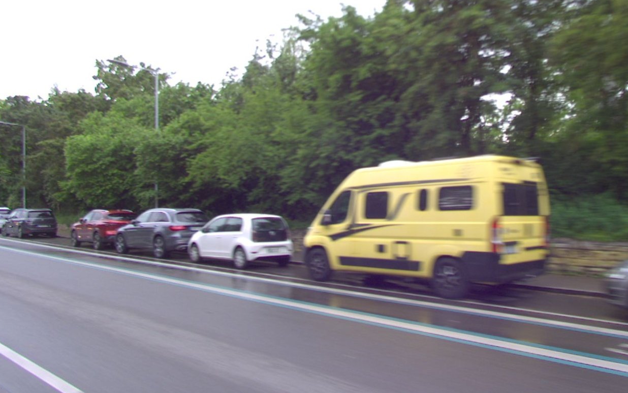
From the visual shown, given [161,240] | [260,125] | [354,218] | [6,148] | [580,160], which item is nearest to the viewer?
[354,218]

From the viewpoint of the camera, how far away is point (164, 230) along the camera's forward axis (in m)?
17.2

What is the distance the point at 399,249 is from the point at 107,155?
22138 mm

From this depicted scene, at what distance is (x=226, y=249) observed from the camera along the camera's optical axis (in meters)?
14.4

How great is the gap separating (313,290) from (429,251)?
29.5ft

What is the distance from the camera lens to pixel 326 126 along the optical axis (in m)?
16.0

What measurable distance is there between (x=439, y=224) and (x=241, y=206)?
18.8 metres

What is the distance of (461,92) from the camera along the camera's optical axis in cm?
1226

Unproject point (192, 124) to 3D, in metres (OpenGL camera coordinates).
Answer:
(-5.35, 3.14, -23.36)

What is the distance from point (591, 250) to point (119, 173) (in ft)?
80.1

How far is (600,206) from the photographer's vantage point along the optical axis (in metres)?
11.6

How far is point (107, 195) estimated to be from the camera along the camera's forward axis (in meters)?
27.8

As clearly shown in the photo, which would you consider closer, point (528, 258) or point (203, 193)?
point (528, 258)

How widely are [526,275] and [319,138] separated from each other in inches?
377

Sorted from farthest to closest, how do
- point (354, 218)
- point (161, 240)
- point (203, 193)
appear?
1. point (203, 193)
2. point (161, 240)
3. point (354, 218)

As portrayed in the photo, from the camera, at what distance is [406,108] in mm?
14700

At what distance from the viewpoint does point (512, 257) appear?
836cm

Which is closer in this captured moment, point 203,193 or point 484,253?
point 484,253

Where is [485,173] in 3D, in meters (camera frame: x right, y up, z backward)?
(2.88, 0.37, -8.27)

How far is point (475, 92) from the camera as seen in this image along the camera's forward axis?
12365 mm

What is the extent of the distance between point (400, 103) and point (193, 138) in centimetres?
1098

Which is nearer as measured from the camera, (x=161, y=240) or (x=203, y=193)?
(x=161, y=240)

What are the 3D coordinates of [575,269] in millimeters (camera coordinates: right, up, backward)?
(5880, -1600, -10845)
